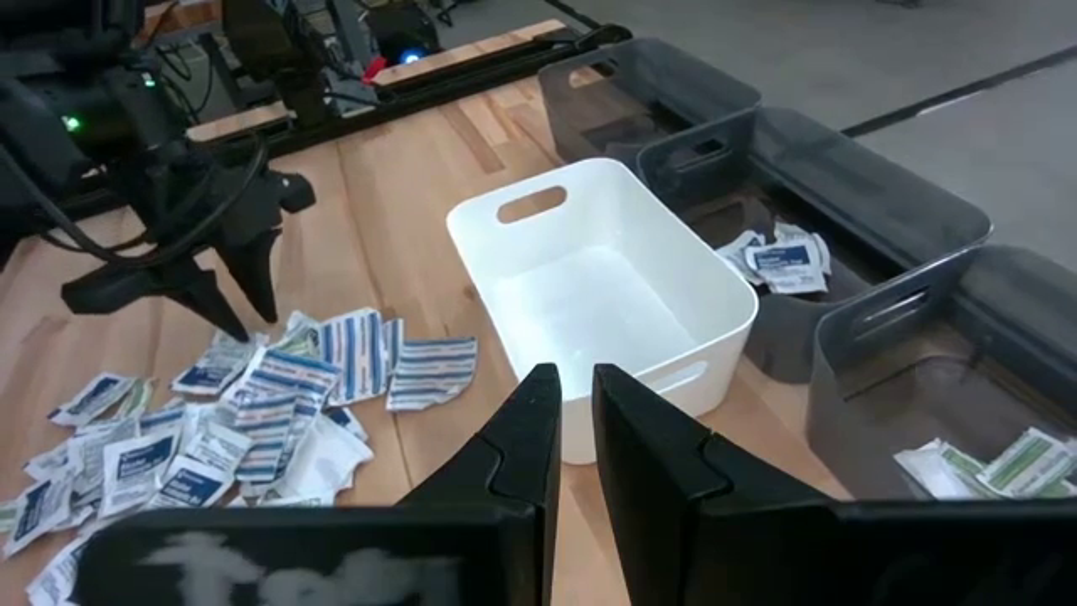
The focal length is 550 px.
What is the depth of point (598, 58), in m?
0.577
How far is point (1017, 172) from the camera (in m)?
1.805
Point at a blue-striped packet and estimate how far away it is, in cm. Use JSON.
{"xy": [435, 369], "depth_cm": 39.2}
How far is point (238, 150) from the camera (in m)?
0.676
